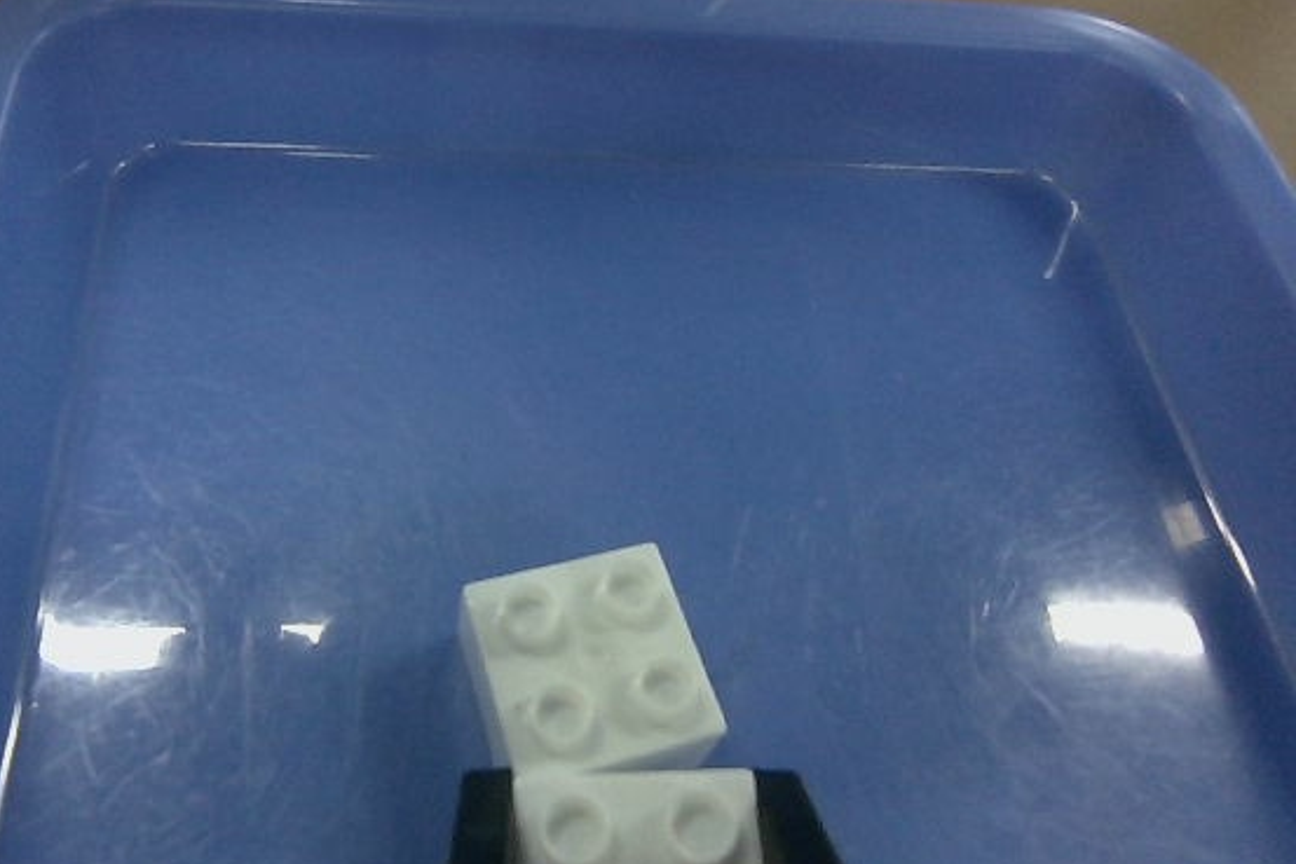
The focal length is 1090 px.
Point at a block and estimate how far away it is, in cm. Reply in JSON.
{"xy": [584, 663], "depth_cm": 16.2}
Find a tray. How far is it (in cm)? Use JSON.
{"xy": [308, 300], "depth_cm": 21.8}
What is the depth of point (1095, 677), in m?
0.19
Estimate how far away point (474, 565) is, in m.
0.19
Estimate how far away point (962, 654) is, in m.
0.19
